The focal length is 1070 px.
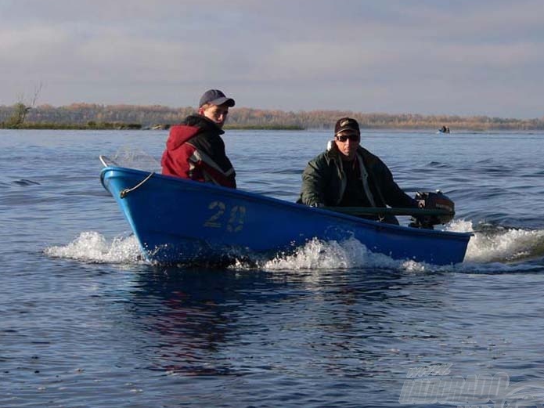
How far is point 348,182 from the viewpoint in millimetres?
11954

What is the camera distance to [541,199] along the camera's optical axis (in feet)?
71.2

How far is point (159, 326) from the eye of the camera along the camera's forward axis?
8540mm

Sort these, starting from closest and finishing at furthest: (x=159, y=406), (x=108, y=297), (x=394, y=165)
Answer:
(x=159, y=406), (x=108, y=297), (x=394, y=165)

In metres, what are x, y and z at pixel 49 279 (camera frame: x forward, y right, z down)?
(10.89, -2.27, 0.77)

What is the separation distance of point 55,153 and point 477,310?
34.0m

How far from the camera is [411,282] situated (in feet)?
36.3

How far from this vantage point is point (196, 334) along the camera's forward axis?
817 centimetres

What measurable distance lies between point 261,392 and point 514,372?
5.57 ft

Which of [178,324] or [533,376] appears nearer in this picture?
[533,376]

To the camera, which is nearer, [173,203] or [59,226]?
[173,203]

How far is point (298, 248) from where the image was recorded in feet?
37.9

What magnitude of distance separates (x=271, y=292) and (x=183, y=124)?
6.52 feet

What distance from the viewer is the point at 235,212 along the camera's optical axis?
36.4 ft

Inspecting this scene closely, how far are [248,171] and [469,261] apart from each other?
17.8 meters

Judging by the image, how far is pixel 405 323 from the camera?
8724 mm

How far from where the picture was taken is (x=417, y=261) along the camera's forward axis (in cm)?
1201

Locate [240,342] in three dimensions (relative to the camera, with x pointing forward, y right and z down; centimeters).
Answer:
(791, -23, 102)

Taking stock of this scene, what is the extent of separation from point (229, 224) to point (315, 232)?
937 millimetres

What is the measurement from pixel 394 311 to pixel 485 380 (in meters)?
2.57

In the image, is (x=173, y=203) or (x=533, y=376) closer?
(x=533, y=376)

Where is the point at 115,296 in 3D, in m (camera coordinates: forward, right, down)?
(9.97, -1.46, 0.86)

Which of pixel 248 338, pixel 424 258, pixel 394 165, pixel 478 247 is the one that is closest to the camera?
pixel 248 338
